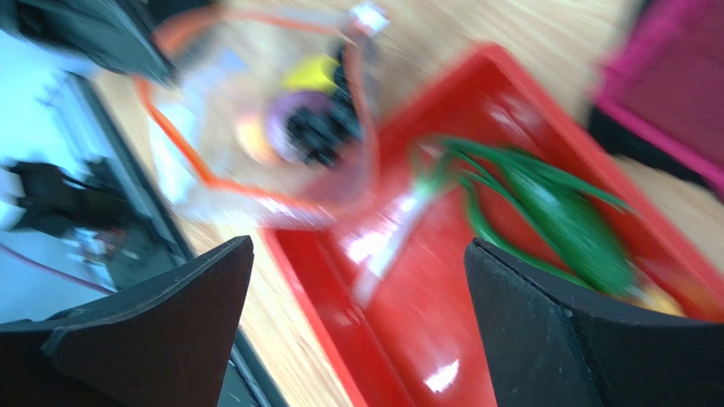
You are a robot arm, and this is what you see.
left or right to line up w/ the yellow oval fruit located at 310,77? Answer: left
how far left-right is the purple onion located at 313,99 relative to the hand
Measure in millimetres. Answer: 42 mm left
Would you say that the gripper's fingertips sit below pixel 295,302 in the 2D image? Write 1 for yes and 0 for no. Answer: 0
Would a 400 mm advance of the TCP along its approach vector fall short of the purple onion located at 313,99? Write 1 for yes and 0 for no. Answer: 0
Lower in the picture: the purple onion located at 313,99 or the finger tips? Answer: the finger tips
